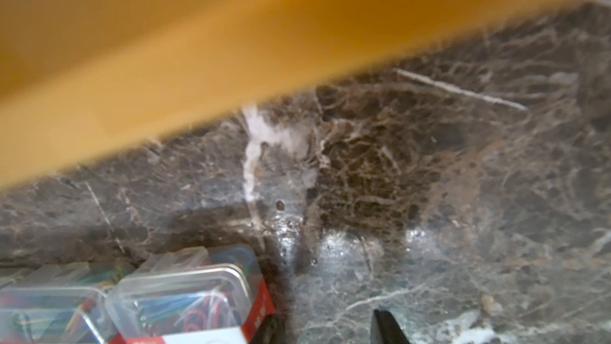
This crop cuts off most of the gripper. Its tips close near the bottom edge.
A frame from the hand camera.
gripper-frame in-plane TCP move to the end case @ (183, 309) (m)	0.052 left and 0.008 up
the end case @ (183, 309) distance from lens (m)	0.092
